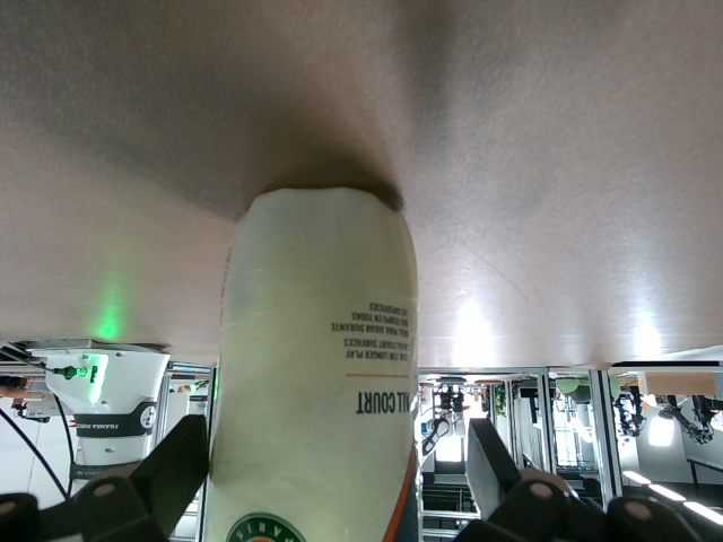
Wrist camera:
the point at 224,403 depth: 13.7 centimetres
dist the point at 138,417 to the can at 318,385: 73.5 centimetres
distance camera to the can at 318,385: 12.7 centimetres
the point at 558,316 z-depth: 42.9 centimetres
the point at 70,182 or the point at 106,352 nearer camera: The point at 70,182
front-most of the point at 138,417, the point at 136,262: The point at 136,262
